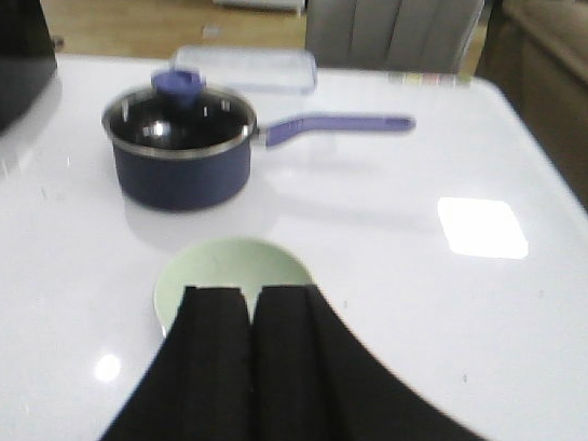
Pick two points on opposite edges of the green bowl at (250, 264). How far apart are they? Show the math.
Physical size ≈ 13.0 cm
Edges: (155, 293), (303, 265)
Size in the image = sqrt((303 - 155)^2 + (293 - 265)^2) = 151 px
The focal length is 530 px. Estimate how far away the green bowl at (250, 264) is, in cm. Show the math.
Depth = focal length * physical size / size in the image = 530 * 13.0 / 151 = 45.6 cm
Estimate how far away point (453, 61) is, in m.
1.457
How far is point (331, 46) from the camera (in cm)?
167.9
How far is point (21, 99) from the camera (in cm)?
74.3
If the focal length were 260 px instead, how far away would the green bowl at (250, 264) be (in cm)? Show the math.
Depth = focal length * physical size / size in the image = 260 * 13.0 / 151 = 22.4 cm
